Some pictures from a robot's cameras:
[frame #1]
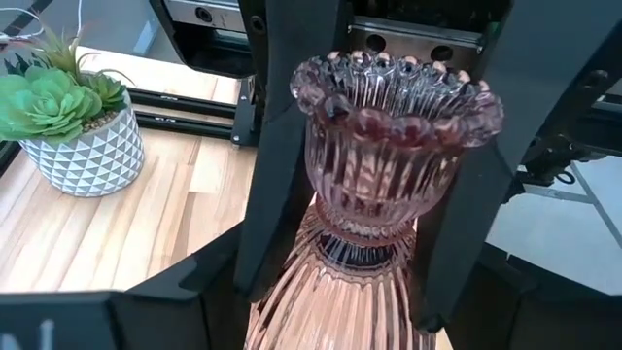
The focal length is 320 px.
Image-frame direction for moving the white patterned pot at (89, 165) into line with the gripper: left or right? Right
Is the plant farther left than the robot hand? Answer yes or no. Yes
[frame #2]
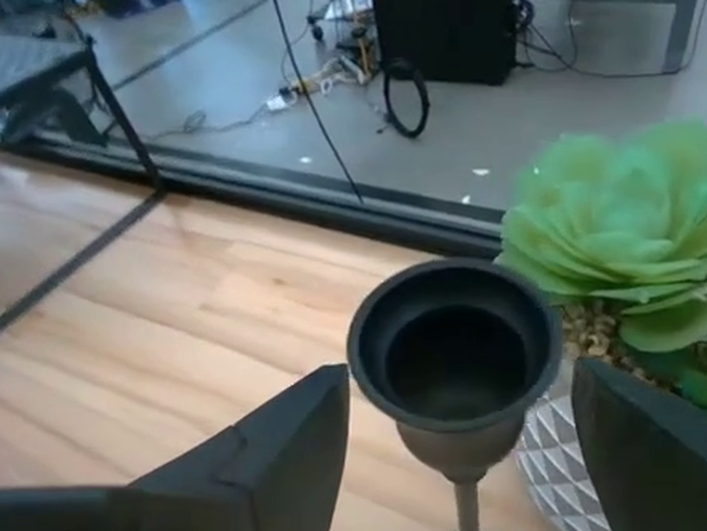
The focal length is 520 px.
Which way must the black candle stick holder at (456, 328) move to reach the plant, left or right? Right
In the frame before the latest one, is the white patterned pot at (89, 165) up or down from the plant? Down
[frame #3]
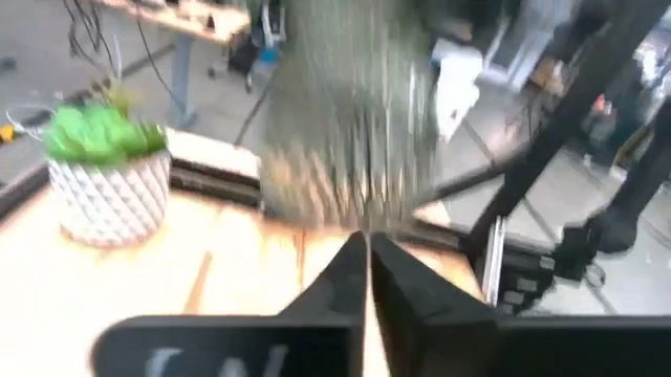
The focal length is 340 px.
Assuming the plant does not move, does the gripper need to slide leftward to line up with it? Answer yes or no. Yes
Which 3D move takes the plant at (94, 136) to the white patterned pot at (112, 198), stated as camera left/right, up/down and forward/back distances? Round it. 0 centimeters right / 7 centimeters down / 3 centimeters forward
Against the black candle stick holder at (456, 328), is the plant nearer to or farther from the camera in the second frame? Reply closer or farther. Farther
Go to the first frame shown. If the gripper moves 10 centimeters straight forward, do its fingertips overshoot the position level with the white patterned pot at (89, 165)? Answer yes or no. No
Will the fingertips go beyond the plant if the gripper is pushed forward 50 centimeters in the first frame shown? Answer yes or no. Yes
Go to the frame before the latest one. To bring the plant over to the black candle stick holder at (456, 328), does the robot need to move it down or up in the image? Down
